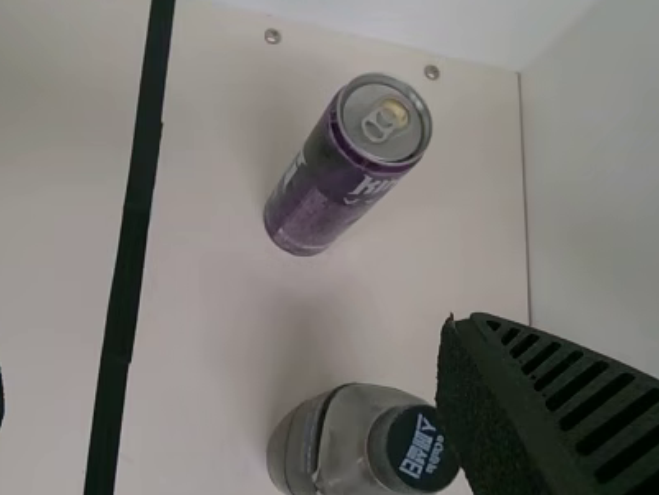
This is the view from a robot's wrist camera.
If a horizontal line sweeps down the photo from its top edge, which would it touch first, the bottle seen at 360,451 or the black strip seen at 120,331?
the black strip
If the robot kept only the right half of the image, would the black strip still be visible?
no
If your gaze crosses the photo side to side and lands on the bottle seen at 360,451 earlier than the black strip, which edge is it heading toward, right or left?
left
